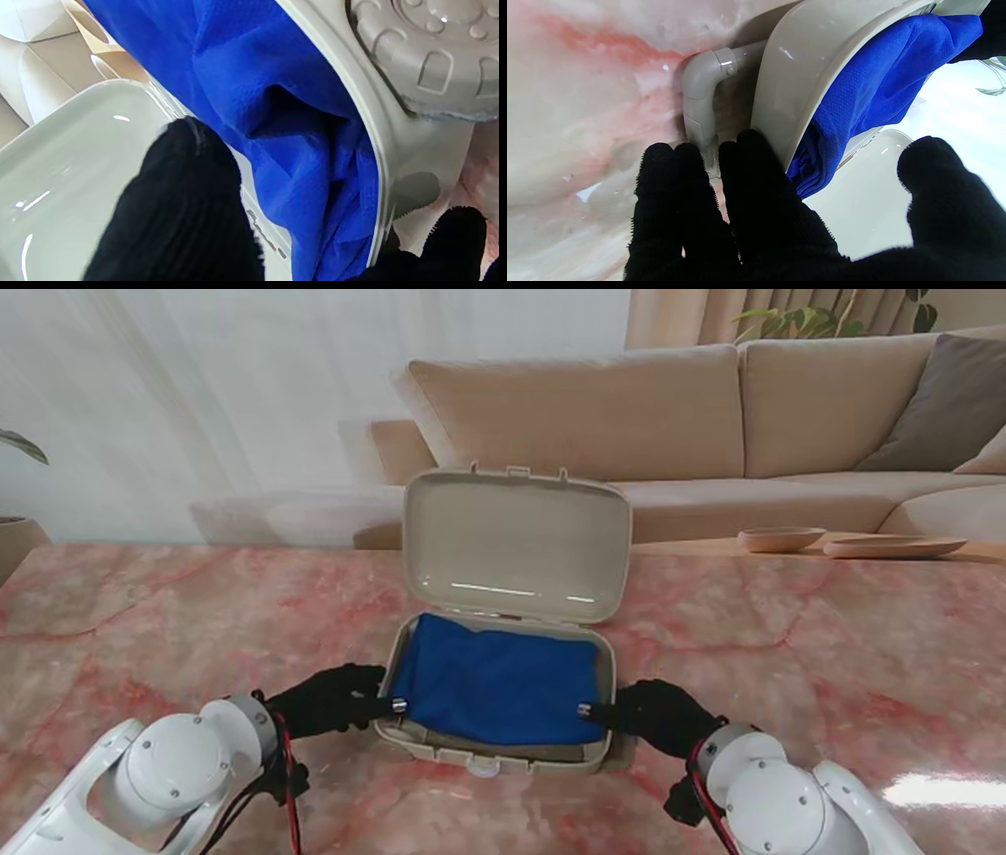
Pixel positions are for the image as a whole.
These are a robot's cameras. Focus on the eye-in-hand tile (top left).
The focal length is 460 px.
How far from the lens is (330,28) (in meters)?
0.120

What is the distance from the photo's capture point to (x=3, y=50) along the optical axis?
0.743 m

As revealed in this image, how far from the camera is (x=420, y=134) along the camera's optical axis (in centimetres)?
11.9

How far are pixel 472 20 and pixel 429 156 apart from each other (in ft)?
0.127

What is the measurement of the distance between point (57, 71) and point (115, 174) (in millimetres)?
385

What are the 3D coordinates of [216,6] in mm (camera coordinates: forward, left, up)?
(162, 10, 45)

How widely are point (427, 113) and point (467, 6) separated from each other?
30 millimetres

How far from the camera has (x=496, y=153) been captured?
169mm

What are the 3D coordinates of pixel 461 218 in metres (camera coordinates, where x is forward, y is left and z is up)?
(0.134, -0.066, -0.024)

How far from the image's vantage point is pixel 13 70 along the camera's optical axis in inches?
28.05

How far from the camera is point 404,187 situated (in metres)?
0.126

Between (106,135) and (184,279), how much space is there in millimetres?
339

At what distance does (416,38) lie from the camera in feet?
0.357

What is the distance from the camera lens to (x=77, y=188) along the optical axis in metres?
0.388
